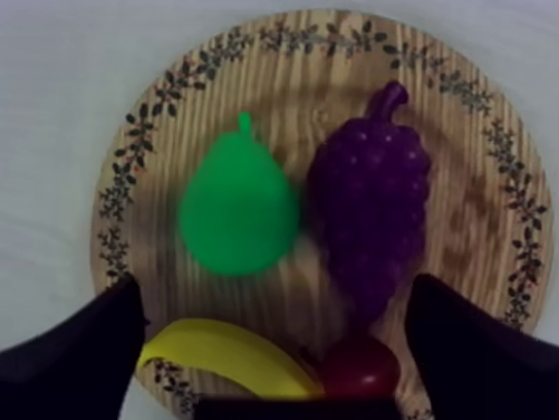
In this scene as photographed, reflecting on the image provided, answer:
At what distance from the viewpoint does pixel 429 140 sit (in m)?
0.273

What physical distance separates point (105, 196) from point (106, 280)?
0.196 ft

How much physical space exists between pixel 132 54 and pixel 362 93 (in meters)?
0.164

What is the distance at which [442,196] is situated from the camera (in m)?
0.277

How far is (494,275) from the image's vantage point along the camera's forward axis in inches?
10.82

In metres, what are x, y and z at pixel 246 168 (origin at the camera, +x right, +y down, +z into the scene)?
(-0.018, -0.022, 0.232)

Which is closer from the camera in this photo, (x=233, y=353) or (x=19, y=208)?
(x=233, y=353)

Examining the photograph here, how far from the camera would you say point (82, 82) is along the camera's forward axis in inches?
11.37

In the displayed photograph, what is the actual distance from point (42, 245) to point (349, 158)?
24.1 cm

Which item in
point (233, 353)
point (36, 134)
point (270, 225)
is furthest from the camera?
point (36, 134)

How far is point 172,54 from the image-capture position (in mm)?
282

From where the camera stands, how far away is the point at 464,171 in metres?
0.272

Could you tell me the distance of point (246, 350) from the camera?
0.850ft

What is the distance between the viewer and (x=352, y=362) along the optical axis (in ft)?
0.829

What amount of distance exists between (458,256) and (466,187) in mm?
48

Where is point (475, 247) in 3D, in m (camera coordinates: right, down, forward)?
(0.136, 0.026, 0.276)

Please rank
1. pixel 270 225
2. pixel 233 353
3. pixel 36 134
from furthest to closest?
pixel 36 134 → pixel 233 353 → pixel 270 225

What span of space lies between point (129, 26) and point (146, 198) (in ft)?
0.423

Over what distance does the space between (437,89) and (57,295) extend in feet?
1.047

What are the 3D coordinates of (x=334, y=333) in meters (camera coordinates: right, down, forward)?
(0.038, 0.085, 0.290)

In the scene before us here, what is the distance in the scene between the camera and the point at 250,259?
9.29 inches
